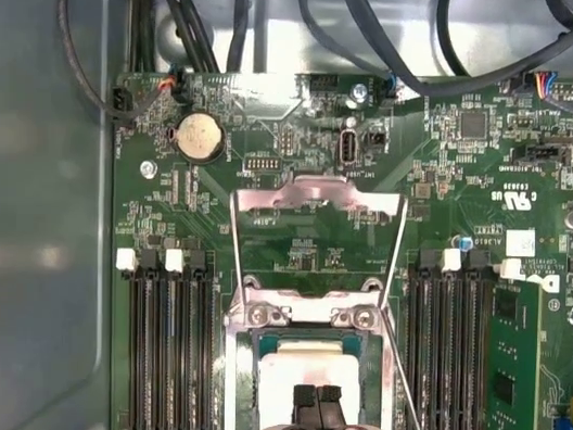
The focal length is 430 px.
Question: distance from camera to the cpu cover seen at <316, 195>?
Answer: Estimated at 19.1 cm.

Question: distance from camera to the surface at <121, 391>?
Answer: Estimated at 19.1 cm.

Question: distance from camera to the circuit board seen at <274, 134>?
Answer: Estimated at 19.6 cm.

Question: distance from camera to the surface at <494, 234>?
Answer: Estimated at 19.2 cm.

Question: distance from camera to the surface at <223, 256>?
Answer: Estimated at 19.4 cm.

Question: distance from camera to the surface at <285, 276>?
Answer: Estimated at 19.3 cm.

